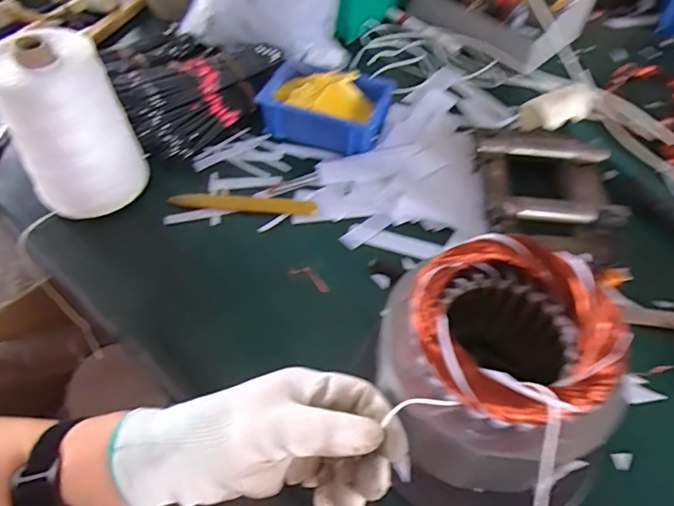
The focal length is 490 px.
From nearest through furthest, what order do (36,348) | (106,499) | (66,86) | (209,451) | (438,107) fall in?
(209,451)
(106,499)
(66,86)
(438,107)
(36,348)

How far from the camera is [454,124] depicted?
2.160 feet

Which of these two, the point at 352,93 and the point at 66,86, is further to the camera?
the point at 352,93

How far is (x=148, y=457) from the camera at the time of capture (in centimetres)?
28.7

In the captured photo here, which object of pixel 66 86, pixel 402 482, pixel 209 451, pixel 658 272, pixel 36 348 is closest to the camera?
pixel 209 451

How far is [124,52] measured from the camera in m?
0.66

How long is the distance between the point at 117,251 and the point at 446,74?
0.53 m

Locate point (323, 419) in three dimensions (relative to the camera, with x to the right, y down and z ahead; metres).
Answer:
(-0.008, 0.096, 0.284)

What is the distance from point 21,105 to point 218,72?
0.848 feet

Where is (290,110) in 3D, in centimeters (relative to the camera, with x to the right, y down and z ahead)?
(-5.5, -17.0, 58.6)

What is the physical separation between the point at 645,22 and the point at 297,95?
651mm

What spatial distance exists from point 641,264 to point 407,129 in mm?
309

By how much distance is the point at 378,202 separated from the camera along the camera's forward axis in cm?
56.4

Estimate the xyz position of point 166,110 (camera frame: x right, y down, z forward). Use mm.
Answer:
(-207, -172, 597)

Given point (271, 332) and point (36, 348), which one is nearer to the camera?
point (271, 332)

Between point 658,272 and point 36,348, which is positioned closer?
point 658,272

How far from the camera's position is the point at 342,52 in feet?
2.44

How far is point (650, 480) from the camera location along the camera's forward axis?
387 millimetres

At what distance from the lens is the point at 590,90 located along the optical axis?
0.66 metres

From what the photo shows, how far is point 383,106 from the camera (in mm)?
624

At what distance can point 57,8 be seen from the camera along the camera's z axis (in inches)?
30.00

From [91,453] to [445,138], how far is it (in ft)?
1.69

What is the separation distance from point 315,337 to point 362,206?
15.9 cm
